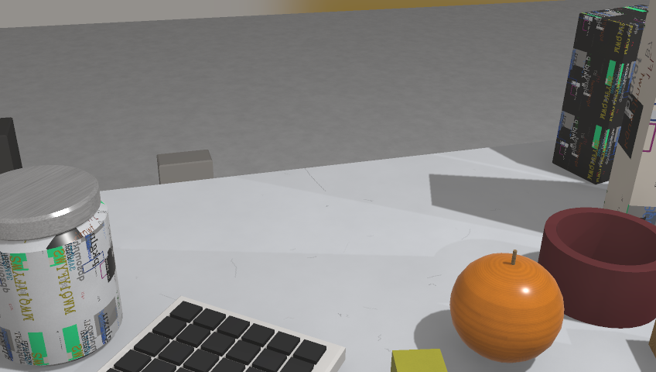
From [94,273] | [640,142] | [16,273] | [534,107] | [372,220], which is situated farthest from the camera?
[534,107]

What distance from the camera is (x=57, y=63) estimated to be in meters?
3.687

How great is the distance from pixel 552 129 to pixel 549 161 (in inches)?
92.48

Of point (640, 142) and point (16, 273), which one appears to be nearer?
point (16, 273)

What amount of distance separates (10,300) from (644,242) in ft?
1.483

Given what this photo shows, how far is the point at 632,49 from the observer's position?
637mm

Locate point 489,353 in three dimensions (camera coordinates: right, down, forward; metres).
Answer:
(0.102, 0.105, 0.432)

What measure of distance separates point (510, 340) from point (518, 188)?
0.291 m

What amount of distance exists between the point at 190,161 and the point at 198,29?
252.1 centimetres

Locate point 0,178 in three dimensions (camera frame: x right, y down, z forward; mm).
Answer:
(-210, -5, 438)

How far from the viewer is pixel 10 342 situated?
0.430 m

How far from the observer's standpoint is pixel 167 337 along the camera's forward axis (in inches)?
17.67

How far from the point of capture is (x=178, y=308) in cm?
47.3

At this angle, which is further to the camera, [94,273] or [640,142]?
[640,142]

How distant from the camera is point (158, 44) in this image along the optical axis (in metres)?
4.055

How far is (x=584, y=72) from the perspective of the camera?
0.678 m

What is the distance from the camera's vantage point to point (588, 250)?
0.558 meters
